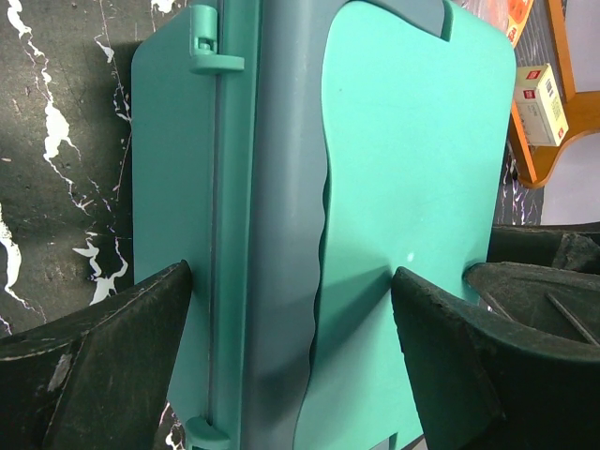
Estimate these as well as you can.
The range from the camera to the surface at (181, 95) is 139 millimeters.
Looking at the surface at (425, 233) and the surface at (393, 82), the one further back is the surface at (425, 233).
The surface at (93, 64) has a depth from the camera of 202 millimeters.
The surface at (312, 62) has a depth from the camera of 103 millimeters.
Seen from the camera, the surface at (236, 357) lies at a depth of 119 millimeters.
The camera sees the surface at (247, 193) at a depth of 109 millimeters.
